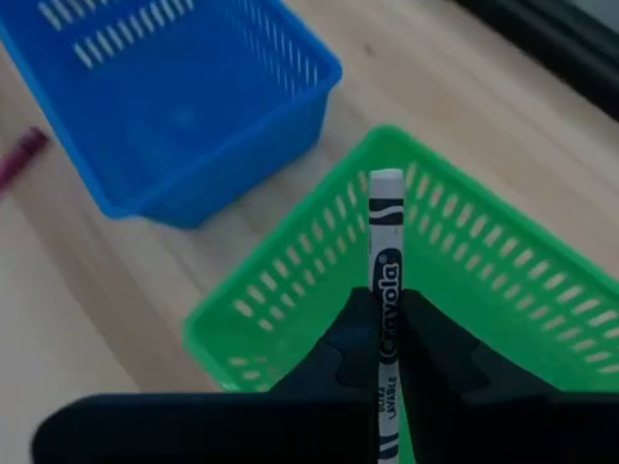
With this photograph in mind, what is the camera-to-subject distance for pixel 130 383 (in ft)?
0.655

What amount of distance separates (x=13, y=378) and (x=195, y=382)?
0.087 metres

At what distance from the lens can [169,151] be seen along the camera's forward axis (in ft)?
0.791

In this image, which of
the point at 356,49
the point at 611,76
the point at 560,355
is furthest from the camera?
the point at 356,49

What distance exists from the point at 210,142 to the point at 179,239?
0.057 meters

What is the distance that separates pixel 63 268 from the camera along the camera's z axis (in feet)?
0.739

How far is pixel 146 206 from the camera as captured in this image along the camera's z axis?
0.557ft

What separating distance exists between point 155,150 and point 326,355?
204 mm

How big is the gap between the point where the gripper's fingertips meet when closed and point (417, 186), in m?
0.081

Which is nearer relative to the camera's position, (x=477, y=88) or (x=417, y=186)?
(x=417, y=186)

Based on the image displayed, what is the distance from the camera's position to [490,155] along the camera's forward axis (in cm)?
21.7

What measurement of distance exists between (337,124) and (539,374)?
16.1 cm

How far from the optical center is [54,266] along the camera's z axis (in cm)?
22.6

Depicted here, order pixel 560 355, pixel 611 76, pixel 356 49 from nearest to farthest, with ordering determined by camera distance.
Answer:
pixel 560 355, pixel 611 76, pixel 356 49

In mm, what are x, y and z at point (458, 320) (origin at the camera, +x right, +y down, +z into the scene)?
(68, 40, 186)

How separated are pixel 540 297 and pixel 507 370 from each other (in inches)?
4.71

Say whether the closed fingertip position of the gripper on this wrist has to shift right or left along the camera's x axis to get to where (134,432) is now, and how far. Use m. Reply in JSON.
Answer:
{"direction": "left", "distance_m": 0.036}

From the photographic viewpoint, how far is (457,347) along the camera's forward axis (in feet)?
0.232

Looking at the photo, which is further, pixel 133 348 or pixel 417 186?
pixel 133 348

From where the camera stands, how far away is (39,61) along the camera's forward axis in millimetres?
218

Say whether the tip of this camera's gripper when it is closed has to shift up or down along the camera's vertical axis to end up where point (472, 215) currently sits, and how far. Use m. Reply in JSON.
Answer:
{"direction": "up", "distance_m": 0.026}

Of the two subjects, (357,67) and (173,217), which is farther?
(357,67)

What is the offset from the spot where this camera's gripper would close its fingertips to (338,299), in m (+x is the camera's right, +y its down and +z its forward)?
(-0.007, 0.013, 0.090)

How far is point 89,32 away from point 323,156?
153 millimetres

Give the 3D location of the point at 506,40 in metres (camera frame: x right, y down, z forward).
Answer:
(0.118, -0.115, 0.242)

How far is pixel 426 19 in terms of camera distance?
0.837 ft

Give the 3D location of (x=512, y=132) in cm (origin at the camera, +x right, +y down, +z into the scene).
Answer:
(11.1, -5.5, 22.0)
